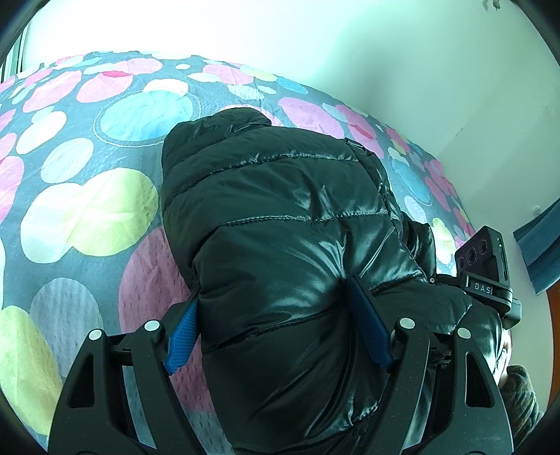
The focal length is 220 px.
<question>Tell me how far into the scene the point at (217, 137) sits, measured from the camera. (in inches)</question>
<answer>5.8 inches</answer>
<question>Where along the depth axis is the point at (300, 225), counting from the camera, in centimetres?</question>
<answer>11.3 centimetres</answer>
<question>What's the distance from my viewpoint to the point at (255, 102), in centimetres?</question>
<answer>34.7 centimetres</answer>
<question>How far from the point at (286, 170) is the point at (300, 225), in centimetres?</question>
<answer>3.5 centimetres</answer>
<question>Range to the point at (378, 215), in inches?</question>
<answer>5.5 inches</answer>
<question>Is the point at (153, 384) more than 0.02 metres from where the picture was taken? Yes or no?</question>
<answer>Yes</answer>
